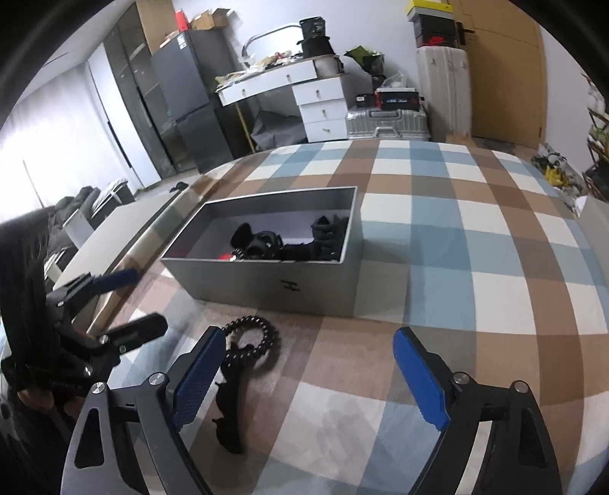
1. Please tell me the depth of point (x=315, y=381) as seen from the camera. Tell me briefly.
Roughly 155 millimetres.
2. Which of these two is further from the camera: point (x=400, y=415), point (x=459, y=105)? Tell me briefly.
Point (x=459, y=105), I'd say.
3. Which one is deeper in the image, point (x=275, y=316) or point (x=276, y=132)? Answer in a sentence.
Point (x=276, y=132) is deeper.
